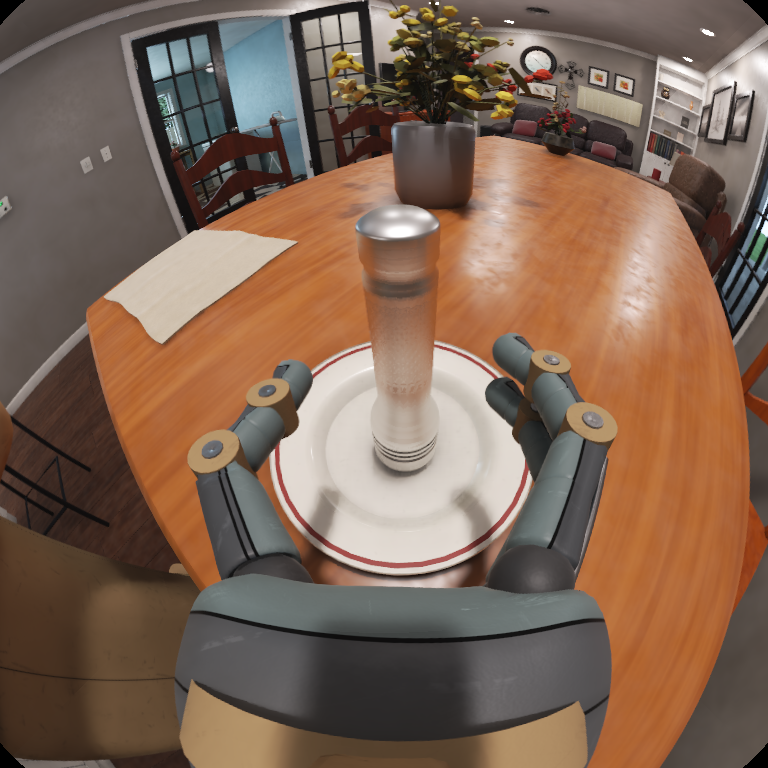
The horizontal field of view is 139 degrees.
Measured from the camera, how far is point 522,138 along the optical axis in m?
3.18

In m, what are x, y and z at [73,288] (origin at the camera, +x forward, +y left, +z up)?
(1.530, 2.407, 0.740)

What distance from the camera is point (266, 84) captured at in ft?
9.04

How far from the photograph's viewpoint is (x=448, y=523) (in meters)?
0.18

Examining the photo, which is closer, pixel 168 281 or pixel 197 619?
pixel 197 619

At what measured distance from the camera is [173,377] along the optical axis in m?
0.30

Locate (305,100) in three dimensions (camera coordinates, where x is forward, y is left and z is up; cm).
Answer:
(213.4, 76.1, 274.7)

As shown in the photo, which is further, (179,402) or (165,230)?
(165,230)

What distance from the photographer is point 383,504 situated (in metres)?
0.20

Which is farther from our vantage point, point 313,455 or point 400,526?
point 313,455

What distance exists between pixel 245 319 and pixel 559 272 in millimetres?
413

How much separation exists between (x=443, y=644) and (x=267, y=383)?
9.4 cm

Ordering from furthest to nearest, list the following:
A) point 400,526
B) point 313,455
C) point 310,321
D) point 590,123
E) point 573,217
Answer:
point 590,123 > point 573,217 > point 310,321 > point 313,455 > point 400,526

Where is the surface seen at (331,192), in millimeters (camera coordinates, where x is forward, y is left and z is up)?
(632, 121, 441)

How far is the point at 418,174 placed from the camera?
0.47 meters

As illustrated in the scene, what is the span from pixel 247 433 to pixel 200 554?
17.5 cm

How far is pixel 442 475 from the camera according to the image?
0.21 meters

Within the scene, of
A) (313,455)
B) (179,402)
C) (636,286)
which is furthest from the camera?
(636,286)

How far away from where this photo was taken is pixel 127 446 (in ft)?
0.79

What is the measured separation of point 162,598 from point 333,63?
0.68 m

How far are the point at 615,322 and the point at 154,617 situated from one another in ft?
1.96

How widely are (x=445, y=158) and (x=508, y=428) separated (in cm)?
46.6

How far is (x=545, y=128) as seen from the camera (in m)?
3.18
